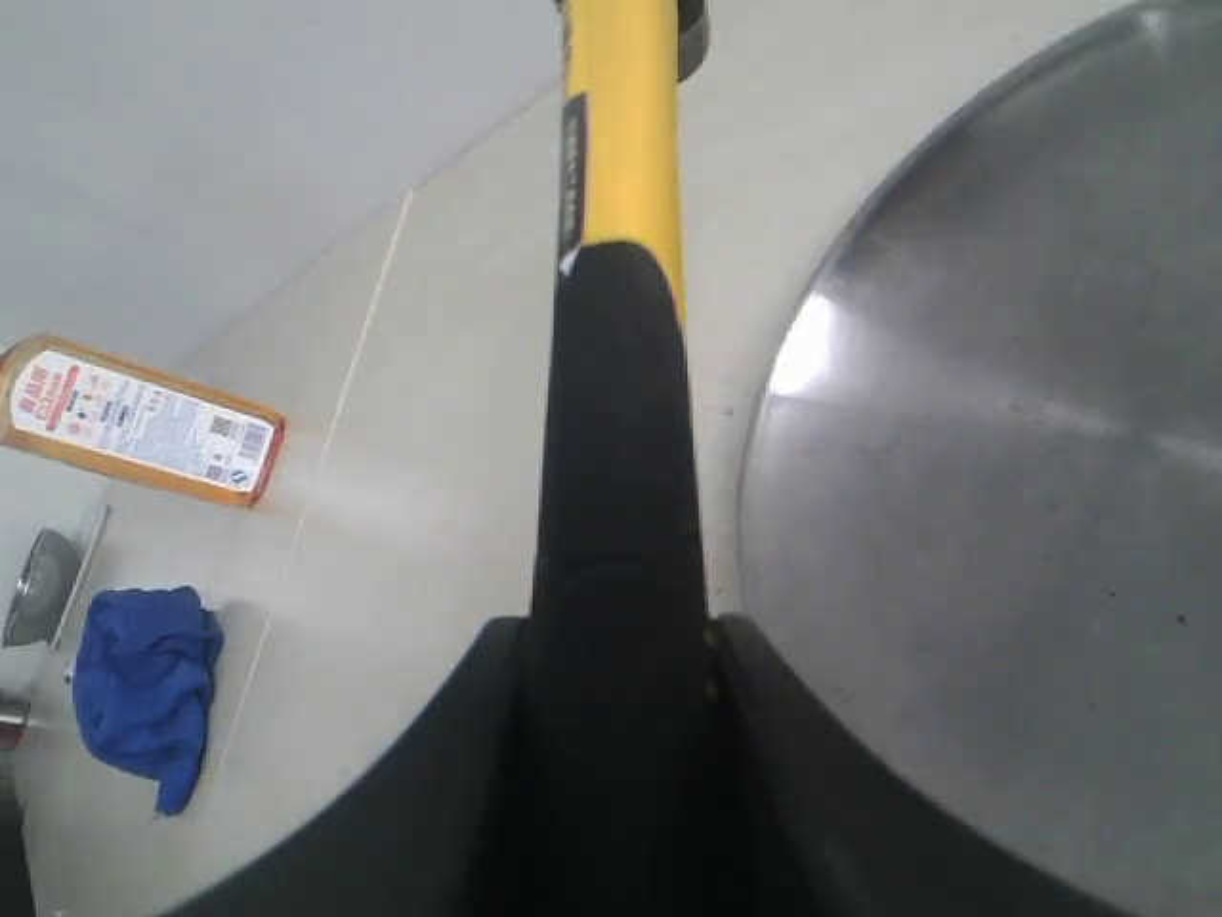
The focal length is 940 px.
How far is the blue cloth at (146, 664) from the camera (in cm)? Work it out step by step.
True size ~ 14.4 cm
Edge pixels: (129, 772), (159, 589)
Size in the image = sqrt((159 - 129)**2 + (772 - 589)**2) = 185 px
Distance from the camera = focal length * true size / size in the image = 940 * 14.4 / 185 = 73.2 cm
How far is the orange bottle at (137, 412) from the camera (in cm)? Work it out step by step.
True size ~ 8.9 cm
Edge pixels: (118, 477), (150, 369)
Size in the image = sqrt((150 - 118)**2 + (477 - 369)**2) = 113 px
Distance from the camera = focal length * true size / size in the image = 940 * 8.9 / 113 = 74.0 cm
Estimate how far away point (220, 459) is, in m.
0.784
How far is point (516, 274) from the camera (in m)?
0.518
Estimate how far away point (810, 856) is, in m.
0.067
